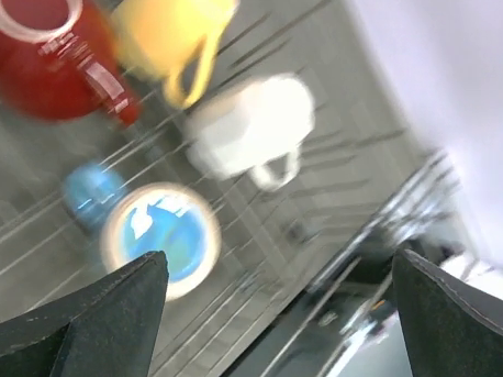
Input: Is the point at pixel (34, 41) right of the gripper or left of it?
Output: Left.
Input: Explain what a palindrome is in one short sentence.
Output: A palindrome is a word or phrase that reads the same forwards and backwards.
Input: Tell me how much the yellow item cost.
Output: Can't tell from the photo.
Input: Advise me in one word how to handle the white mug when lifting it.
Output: Gently
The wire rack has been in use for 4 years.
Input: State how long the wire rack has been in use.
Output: 4 years
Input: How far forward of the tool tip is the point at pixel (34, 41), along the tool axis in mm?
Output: 193 millimeters.
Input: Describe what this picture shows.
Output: A blurry view past two dark gripper fingers shows a wire rack holding mugs and other colorful kitchenware.
